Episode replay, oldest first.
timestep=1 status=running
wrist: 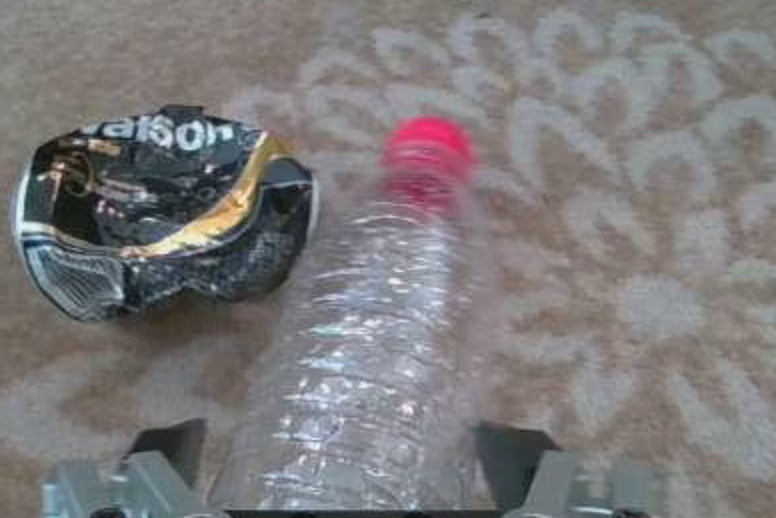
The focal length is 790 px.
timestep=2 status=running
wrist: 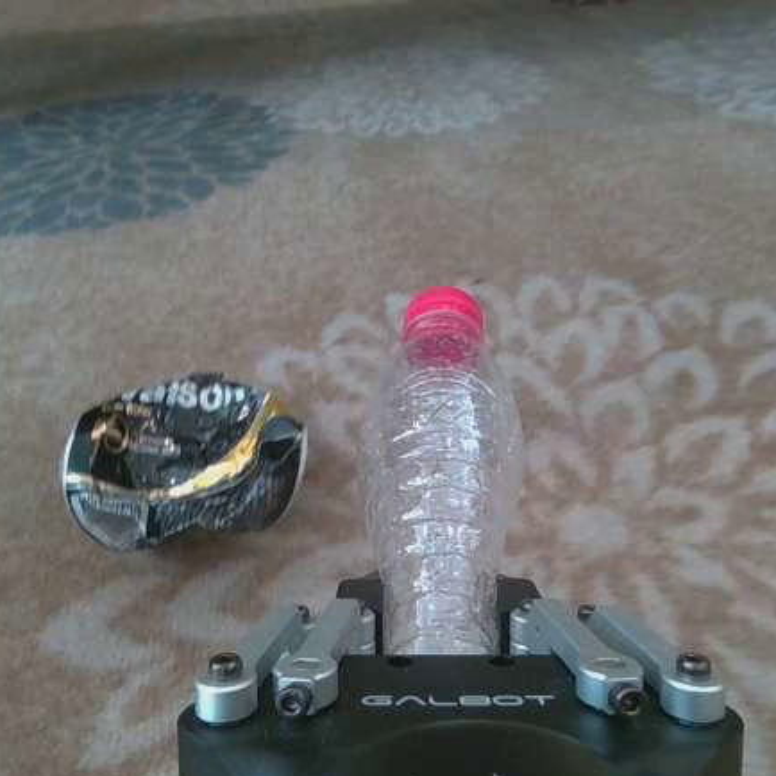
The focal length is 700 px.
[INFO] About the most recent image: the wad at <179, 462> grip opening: 0.099 meters.
